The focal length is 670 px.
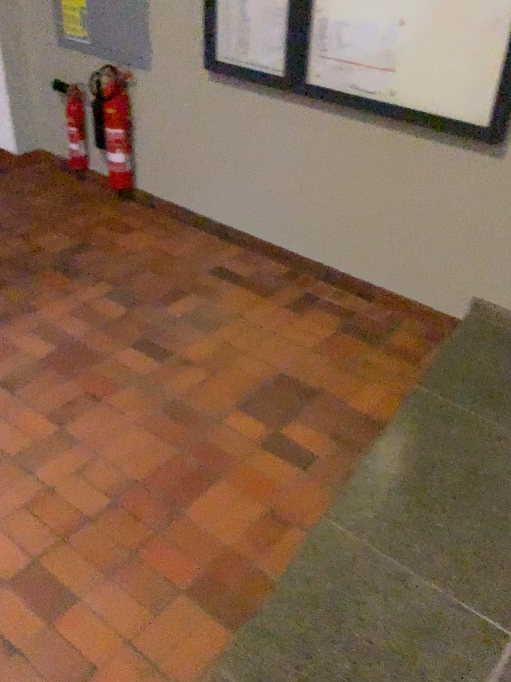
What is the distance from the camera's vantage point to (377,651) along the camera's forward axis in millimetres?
1606

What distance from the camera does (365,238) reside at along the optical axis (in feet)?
10.5

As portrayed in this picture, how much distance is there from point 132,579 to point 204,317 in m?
1.39

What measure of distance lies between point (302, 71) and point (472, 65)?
2.60 feet

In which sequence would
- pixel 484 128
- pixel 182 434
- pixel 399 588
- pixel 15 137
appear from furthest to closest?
pixel 15 137 > pixel 484 128 > pixel 182 434 > pixel 399 588

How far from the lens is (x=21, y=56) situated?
163 inches

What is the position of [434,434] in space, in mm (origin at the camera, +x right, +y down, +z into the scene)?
(600, 313, 2262)

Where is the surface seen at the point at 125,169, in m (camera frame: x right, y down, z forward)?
(-0.76, -1.00, 3.94)

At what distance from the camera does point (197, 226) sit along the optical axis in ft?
12.5

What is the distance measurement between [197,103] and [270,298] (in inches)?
45.0

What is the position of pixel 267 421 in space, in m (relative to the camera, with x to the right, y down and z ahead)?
(0.04, 0.30, 2.50)

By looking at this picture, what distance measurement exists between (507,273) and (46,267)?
7.15ft

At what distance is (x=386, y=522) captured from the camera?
1939mm

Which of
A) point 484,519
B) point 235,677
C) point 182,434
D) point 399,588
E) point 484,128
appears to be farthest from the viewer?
point 484,128

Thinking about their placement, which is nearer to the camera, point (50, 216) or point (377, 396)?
point (377, 396)

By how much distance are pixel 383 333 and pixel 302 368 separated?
0.46 metres

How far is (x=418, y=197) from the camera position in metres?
2.91

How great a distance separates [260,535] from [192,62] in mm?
2454

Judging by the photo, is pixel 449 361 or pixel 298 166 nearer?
pixel 449 361

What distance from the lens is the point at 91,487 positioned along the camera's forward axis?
7.25 feet

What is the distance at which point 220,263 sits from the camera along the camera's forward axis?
11.4 ft

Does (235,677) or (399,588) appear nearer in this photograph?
(235,677)

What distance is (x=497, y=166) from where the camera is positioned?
2.62m
